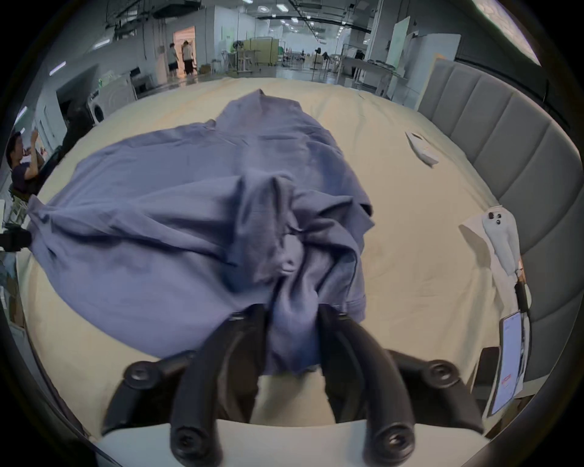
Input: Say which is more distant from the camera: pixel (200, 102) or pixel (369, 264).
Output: pixel (200, 102)
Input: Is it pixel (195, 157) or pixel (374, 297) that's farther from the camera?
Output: pixel (195, 157)
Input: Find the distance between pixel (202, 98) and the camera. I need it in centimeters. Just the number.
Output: 36.6
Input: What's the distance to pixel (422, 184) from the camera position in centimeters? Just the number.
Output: 20.6
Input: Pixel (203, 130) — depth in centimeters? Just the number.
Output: 21.1
